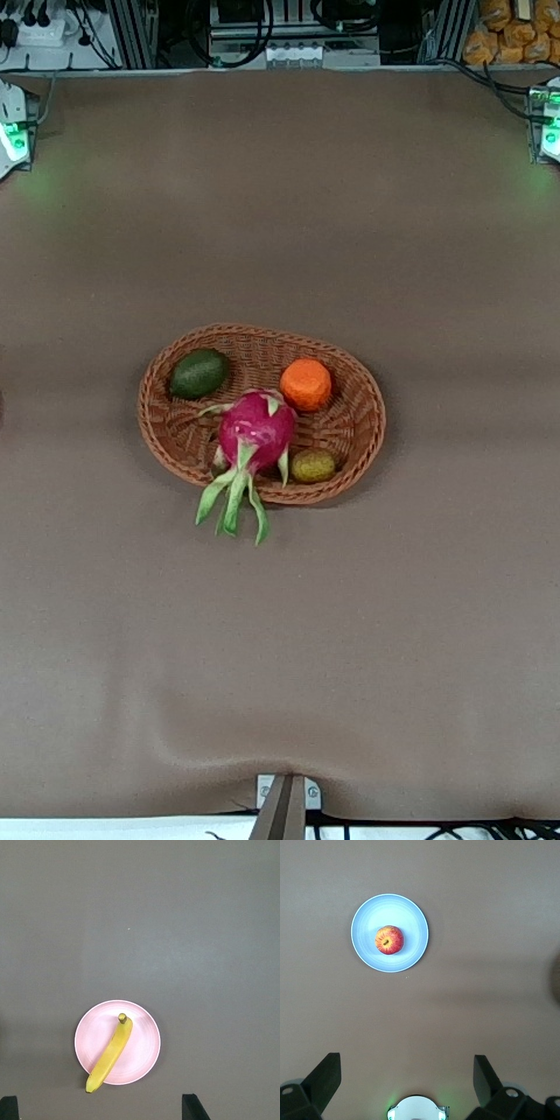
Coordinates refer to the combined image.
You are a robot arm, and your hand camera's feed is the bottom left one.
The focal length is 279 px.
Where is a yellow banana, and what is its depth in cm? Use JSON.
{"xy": [111, 1052], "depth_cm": 62.5}
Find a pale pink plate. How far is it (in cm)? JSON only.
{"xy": [142, 1042], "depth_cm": 65.6}
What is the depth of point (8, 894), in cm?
65.2
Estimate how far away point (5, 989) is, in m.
0.661
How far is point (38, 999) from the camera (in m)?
0.661
